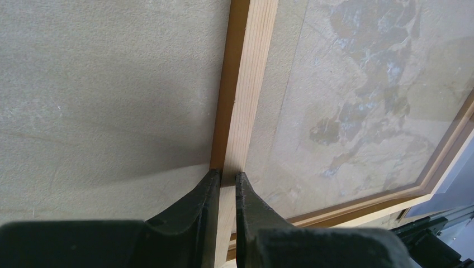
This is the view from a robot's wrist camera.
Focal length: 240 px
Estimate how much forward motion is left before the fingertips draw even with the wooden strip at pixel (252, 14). I'd say 38mm.
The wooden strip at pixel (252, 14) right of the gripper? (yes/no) yes
